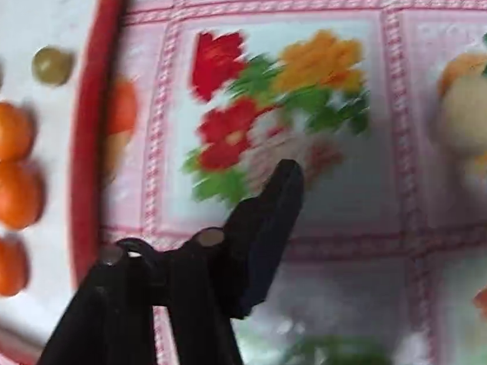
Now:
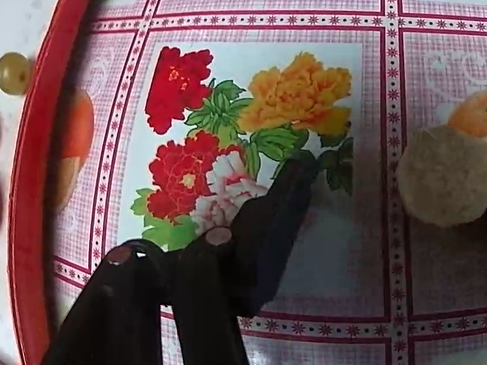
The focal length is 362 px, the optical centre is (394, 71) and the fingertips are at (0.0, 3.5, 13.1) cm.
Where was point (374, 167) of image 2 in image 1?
[385, 114]
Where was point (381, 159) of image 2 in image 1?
[390, 108]
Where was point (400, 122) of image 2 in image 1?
[402, 79]
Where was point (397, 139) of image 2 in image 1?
[401, 92]
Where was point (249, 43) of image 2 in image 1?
[274, 24]
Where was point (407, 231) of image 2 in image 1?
[417, 161]
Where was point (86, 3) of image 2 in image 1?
out of view
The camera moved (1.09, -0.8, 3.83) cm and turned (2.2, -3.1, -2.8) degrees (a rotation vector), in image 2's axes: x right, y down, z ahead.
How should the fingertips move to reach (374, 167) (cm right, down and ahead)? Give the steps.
In image 1: (385, 114)
Lens distortion: small
Without the rotation = (385, 114) rotated by (-2.2, 3.1, 2.8) degrees = (402, 128)
Parallax in y = 128 - 167 = -39 px
Pixels from centre = 128 - 71 = 57 px
Depth = (focal length · move down - pixels from centre · move ahead) / parallax = (362 · (-0.8) - 57 · 3.83) / (-39) = (-289.6 - 218.31) / (-39) = -507.91 / (-39) = 13.0 cm
Right of the camera = (x - centre x) · depth / focal length = (374 - 394) · 13.0 / 362 = -0.7 cm
Down from the camera = (y - centre y) · depth / focal length = (167 - 71) · 13.0 / 362 = 3.4 cm
Offset = (right, down, depth) - fingertips = (-0.7, 3.4, 13.0) - (0.0, 3.5, 13.1) = (-0.7, -0.1, -0.1) cm
Between the fingers? yes
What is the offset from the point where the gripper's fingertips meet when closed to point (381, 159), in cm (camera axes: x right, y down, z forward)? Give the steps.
In image 1: (390, 108)
Lens distortion: small
Without the rotation = (390, 108) rotated by (-2.2, 3.1, 2.8) degrees = (407, 122)
Parallax in y = 122 - 159 = -37 px
Pixels from centre = 122 - 71 = 51 px
Depth = (focal length · move down - pixels from centre · move ahead) / parallax = (362 · (-0.8) - 51 · 3.83) / (-37) = (-289.6 - 195.33) / (-37) = -484.93 / (-37) = 13.1 cm
Right of the camera = (x - centre x) · depth / focal length = (381 - 394) · 13.1 / 362 = -0.5 cm
Down from the camera = (y - centre y) · depth / focal length = (159 - 71) · 13.1 / 362 = 3.2 cm
Offset = (right, down, depth) - fingertips = (-0.5, 3.2, 13.1) - (0.0, 3.5, 13.1) = (-0.5, -0.3, 0.0) cm
Between the fingers? yes
